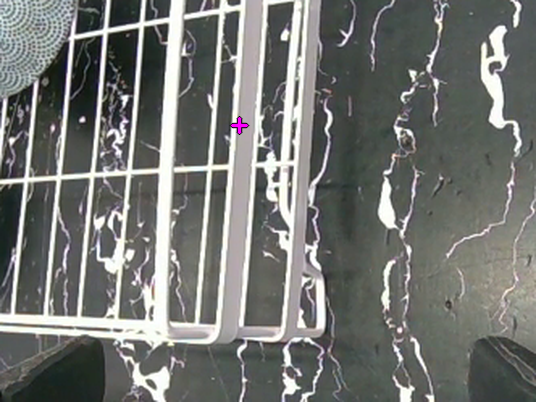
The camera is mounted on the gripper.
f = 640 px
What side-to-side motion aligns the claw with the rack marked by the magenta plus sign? The TCP must translate sideways to align with the rack marked by the magenta plus sign, by 2.2 centimetres to the left.
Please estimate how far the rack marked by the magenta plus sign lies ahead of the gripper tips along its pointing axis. Along the tool axis, the rack marked by the magenta plus sign sits beyond the tool tip by 12.2 centimetres.
